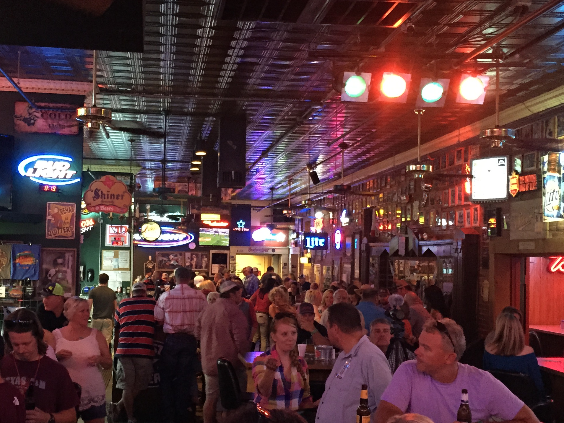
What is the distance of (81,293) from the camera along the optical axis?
18.2 m

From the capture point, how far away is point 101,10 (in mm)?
4273

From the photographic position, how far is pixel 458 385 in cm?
409

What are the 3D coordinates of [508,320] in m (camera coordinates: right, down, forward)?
(2.09, 1.01, 6.85)

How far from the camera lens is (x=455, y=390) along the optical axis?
407cm

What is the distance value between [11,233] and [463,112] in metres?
8.45

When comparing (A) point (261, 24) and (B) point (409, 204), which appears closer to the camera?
(A) point (261, 24)

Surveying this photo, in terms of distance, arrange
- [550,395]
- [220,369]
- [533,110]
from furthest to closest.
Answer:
[533,110] → [550,395] → [220,369]

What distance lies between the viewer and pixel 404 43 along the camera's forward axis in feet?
30.2

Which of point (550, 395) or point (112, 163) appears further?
point (112, 163)

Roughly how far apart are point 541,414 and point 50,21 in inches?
198

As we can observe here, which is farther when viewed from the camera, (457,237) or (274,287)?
(457,237)

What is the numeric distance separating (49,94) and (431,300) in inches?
334

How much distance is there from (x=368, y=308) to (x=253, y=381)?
2.61 metres

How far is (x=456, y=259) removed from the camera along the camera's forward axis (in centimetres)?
1482

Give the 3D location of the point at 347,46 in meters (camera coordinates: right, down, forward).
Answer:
(0.83, -2.11, 9.40)

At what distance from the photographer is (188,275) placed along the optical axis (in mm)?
10012

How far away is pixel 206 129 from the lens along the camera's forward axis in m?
16.2

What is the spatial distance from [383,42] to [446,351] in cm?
569

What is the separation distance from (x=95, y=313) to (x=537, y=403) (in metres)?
7.06

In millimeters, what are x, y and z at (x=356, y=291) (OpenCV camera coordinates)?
(1407, 1541, 13857)

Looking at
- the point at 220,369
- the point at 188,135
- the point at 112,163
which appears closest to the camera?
the point at 220,369

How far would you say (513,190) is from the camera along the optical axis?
42.4 feet
